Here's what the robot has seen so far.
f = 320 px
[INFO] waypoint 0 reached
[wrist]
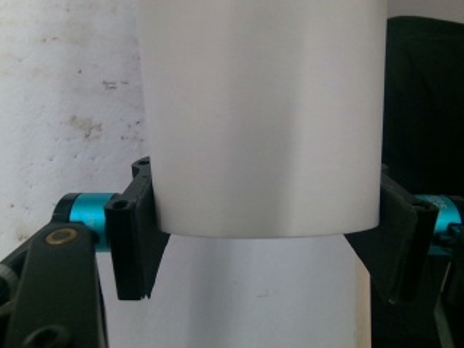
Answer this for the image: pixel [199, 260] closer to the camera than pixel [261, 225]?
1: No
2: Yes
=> 1: No
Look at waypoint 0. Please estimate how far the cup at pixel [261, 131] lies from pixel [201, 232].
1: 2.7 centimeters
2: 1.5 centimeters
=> 1: 2.7 centimeters
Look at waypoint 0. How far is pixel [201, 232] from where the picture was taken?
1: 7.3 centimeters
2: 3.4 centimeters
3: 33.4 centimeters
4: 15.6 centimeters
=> 1: 7.3 centimeters
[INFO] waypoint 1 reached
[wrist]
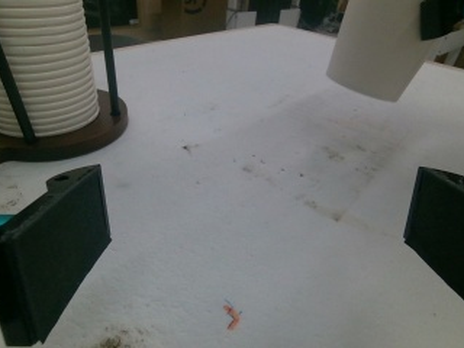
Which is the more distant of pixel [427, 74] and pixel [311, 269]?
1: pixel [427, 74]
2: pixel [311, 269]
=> 1: pixel [427, 74]
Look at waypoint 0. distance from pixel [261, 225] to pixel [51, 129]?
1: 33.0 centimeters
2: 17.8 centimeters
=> 2: 17.8 centimeters
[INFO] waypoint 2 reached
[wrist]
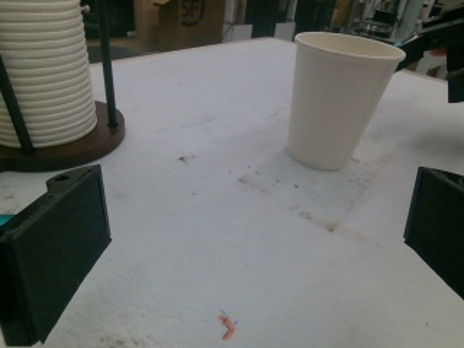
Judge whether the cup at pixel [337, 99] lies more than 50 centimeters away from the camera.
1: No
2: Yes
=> 1: No
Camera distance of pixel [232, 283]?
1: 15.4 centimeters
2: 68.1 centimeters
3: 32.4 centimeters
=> 1: 15.4 centimeters
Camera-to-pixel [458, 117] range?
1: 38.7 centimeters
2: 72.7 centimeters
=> 1: 38.7 centimeters
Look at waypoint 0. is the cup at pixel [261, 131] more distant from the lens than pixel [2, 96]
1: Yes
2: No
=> 2: No
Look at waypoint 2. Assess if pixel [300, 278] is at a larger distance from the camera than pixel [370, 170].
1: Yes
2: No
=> 2: No
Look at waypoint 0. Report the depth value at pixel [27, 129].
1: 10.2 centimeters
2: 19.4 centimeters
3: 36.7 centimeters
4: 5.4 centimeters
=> 2: 19.4 centimeters
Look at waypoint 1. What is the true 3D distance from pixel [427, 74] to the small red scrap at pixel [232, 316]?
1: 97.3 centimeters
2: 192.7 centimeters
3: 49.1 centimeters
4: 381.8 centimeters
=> 3: 49.1 centimeters
